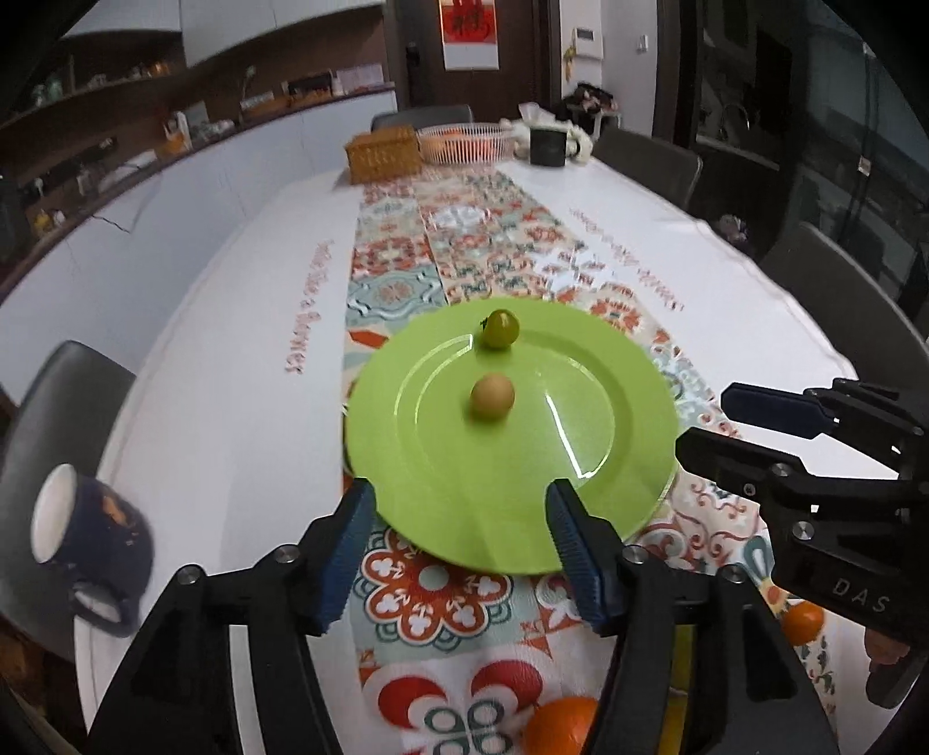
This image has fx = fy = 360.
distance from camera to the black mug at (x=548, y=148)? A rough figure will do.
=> The depth is 25 in.
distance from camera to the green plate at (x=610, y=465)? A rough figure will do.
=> The depth is 8 in.
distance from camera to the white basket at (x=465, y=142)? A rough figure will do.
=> The depth is 26 in.
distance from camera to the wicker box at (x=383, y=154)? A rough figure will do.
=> The depth is 24 in.
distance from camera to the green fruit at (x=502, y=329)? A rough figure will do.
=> The depth is 10 in.
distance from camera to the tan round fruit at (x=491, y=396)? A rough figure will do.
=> The depth is 9 in.
